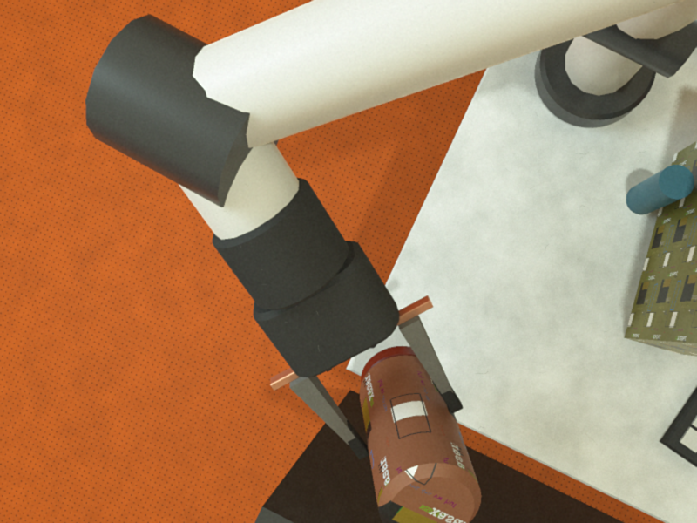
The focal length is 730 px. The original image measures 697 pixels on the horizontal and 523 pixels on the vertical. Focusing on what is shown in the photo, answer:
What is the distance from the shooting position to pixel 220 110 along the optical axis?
38.3cm

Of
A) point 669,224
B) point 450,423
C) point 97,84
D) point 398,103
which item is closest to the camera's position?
point 97,84

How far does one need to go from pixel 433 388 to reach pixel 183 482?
119.2cm

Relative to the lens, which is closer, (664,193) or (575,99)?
(664,193)

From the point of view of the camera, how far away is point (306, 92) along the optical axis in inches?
14.51

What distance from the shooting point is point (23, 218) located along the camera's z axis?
1668 millimetres

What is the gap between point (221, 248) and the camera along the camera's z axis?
0.439m

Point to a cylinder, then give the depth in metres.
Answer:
[660, 189], 0.597 metres

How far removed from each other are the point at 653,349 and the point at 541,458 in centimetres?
14.4

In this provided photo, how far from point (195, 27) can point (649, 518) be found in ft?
4.779

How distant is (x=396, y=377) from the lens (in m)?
0.554

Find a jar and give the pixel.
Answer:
[415,444]

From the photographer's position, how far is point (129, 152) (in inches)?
16.39

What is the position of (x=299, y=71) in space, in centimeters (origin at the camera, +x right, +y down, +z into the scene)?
(-2.5, -9.4, 36.4)

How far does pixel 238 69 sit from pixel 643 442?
51.0 cm

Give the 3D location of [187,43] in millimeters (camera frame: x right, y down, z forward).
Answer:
(-88, -120, 402)

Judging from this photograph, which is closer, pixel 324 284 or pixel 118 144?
pixel 118 144

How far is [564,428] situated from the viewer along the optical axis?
2.207 feet

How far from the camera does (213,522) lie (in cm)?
158.1
